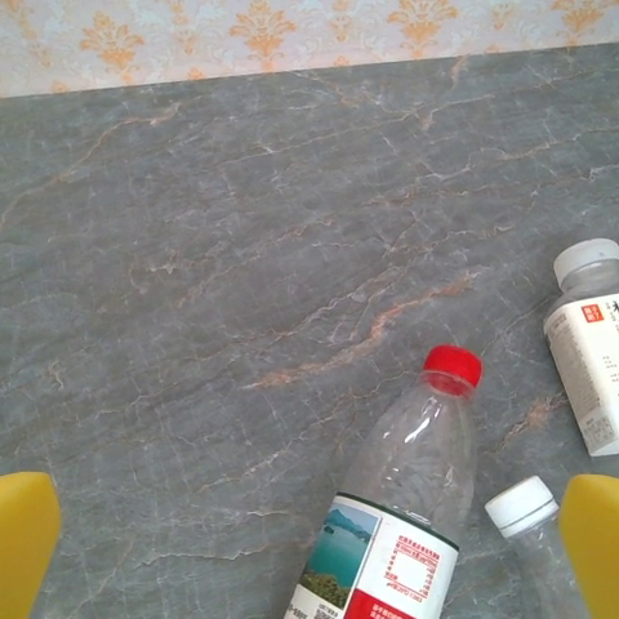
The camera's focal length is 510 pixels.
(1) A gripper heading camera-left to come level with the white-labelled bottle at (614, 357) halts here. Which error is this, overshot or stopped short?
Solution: Overshot
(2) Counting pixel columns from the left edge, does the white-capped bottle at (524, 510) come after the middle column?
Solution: Yes
